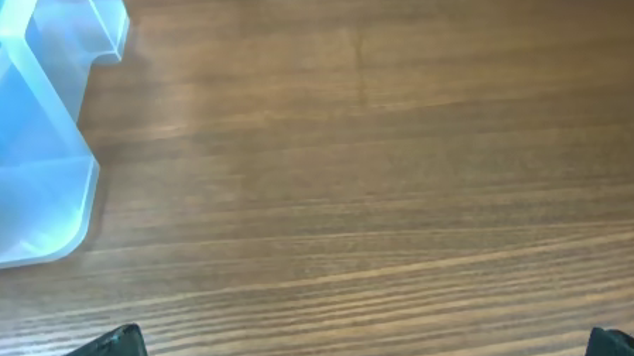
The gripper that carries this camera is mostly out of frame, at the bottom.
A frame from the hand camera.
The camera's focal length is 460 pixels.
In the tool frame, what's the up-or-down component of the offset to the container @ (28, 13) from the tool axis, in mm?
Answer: up: 53
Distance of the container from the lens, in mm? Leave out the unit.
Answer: 233
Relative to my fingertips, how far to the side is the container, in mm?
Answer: left: 180
